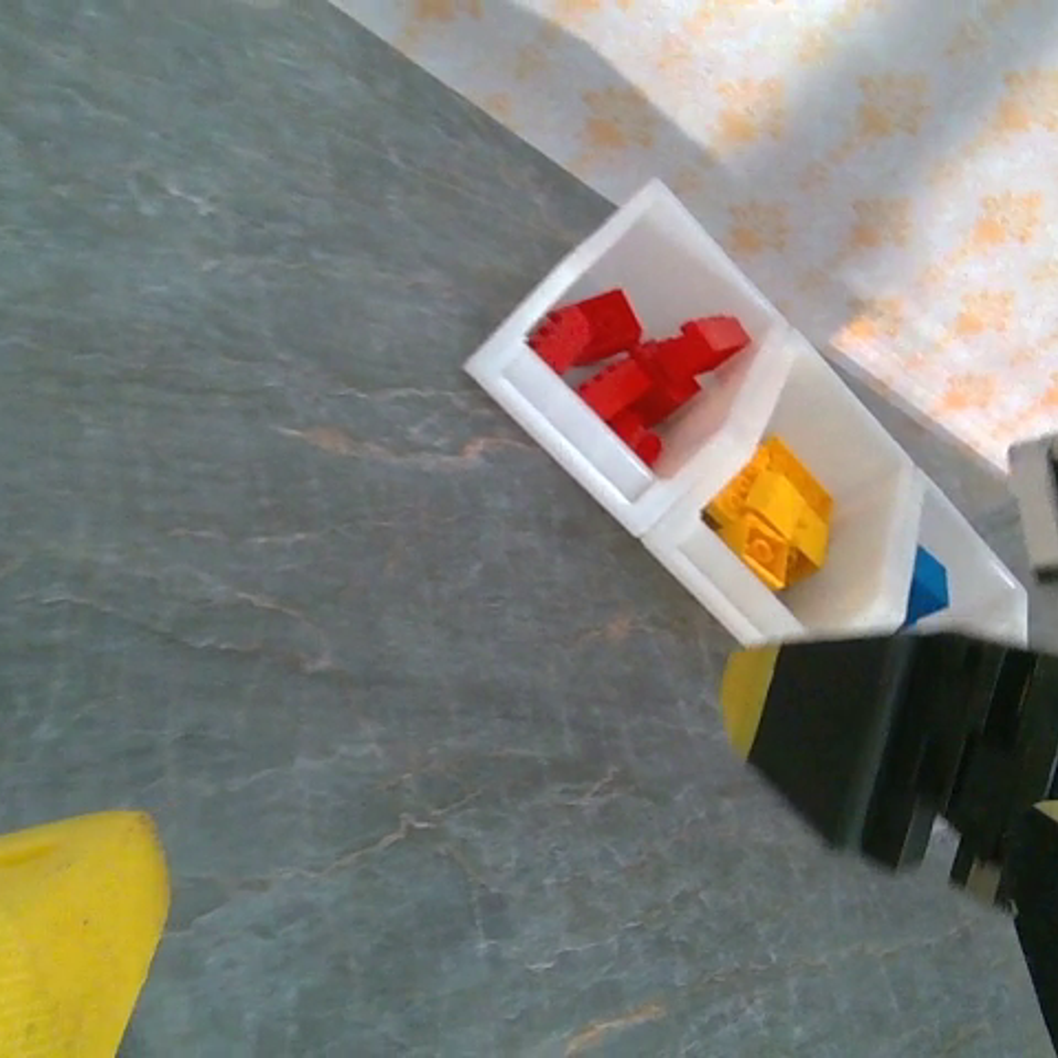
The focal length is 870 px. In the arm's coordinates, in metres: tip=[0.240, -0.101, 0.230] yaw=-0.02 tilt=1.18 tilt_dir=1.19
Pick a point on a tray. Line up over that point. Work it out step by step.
Tray: pixel (560, 419)
Spot straight below the gripper: (77, 1006)
Offset right in the image ~ 0.131 m
Offset up in the image ~ 0.255 m
Image right, in the arm's axes = (cos(yaw), sin(yaw)) = (cos(-0.02), sin(-0.02)) = (1.000, -0.020)
Image up, in the arm's axes = (-sin(yaw), cos(yaw)) = (0.020, 1.000)
Move = offset right * image right + offset up * image up = 0.131 * (1.000, -0.020) + 0.255 * (0.020, 1.000) = (0.136, 0.252) m
Target = tip + move = (0.240, -0.101) + (0.136, 0.252) = (0.376, 0.151) m
Distance to move = sqrt(0.136**2 + 0.252**2) = 0.286 m
Already lined up (within 0.02 m)? 0.286 >= 0.02, so no
